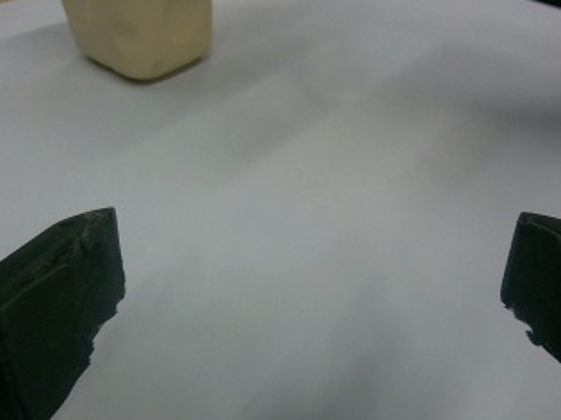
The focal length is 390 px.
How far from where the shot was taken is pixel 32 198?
194 mm

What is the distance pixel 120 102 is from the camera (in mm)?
256

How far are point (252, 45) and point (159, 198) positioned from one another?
0.188 metres

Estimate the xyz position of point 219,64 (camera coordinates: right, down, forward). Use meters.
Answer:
(-0.047, -0.113, 0.301)

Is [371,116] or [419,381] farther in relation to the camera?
[371,116]

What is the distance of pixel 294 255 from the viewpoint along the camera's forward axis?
188 millimetres

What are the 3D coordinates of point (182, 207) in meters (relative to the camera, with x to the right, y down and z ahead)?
(-0.051, -0.001, 0.201)

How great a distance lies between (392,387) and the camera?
0.151 meters

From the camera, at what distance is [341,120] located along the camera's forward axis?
0.875 feet

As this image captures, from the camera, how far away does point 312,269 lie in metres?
0.183

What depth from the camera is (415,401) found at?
148 millimetres

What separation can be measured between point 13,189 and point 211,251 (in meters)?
0.110

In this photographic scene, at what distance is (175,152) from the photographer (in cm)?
22.9

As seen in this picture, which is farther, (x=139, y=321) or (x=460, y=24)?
(x=460, y=24)

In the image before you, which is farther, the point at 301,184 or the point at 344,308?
the point at 301,184

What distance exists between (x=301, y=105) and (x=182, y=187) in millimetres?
112

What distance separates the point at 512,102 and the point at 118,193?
0.979 ft

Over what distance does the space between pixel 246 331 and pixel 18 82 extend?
23.8 centimetres

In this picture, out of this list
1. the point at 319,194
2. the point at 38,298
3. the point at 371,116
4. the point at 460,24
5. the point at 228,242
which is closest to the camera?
the point at 38,298

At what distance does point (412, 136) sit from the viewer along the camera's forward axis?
0.864 feet

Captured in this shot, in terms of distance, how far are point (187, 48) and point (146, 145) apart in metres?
0.093

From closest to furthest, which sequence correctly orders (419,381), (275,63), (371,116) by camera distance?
(419,381) < (371,116) < (275,63)

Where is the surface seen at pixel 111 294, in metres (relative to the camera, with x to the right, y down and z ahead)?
(-0.035, 0.018, 0.080)
